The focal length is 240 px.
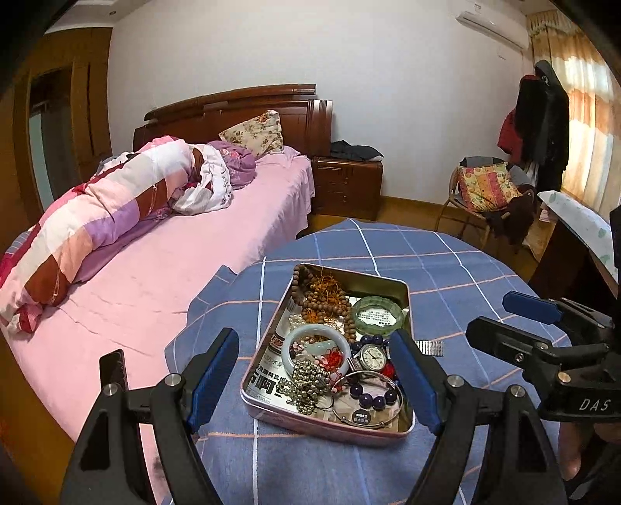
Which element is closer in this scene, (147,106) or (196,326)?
(196,326)

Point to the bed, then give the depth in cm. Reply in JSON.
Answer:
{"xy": [163, 252], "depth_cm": 66.2}

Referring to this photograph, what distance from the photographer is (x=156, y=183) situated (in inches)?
28.48

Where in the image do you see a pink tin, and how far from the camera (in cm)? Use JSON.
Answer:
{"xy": [272, 415], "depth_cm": 16.9}

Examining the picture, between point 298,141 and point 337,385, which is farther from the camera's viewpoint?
point 298,141

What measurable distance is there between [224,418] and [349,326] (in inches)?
7.05

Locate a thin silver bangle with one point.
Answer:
(368, 417)

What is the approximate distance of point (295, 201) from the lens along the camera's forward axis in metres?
1.23

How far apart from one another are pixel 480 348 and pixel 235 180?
1.21 meters

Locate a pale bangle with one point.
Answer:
(314, 345)

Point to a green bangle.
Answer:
[377,314]

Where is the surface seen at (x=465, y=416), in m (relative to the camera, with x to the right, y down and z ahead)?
(0.048, 0.046, 0.053)

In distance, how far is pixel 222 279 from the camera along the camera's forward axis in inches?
21.98

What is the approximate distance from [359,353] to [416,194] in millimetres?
2234

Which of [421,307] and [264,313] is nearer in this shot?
[264,313]

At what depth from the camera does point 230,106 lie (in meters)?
1.59

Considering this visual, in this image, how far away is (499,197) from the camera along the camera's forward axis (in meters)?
1.10

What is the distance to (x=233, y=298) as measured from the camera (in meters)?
0.32

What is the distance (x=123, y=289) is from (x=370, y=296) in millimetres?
639

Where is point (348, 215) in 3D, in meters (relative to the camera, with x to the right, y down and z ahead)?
(0.289, -0.428, 1.871)

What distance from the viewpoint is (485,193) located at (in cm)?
117.4

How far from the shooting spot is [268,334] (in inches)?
9.04
